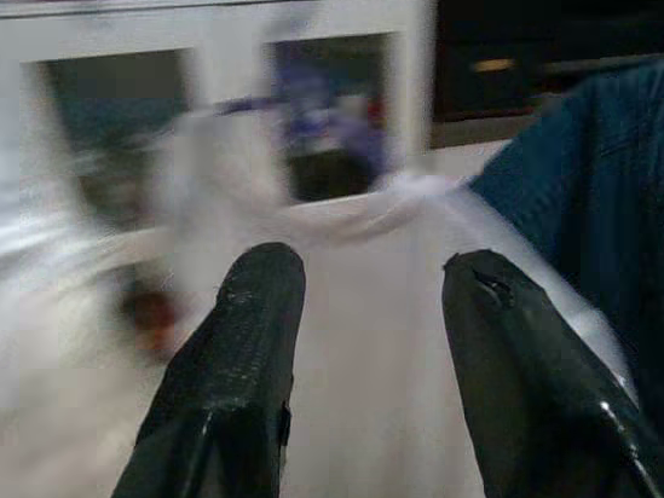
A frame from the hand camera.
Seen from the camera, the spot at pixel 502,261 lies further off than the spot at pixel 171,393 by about two centimetres.
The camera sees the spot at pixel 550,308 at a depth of seven centimetres.
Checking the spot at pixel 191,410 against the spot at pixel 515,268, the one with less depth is the spot at pixel 191,410.
